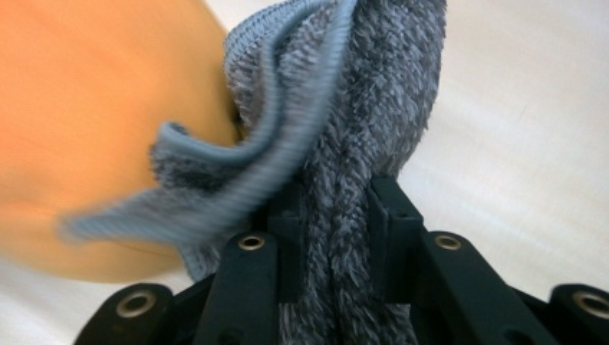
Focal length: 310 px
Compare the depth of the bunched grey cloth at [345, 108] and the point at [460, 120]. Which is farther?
The point at [460, 120] is farther.

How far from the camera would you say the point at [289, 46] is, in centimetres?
Somewhere near 9.0 cm.

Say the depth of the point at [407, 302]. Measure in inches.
Estimated at 3.1 in.

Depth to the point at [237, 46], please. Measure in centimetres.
It's about 9.5 cm away.

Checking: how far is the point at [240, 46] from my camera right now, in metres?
0.095 m, roughly.

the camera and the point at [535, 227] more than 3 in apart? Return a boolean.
true

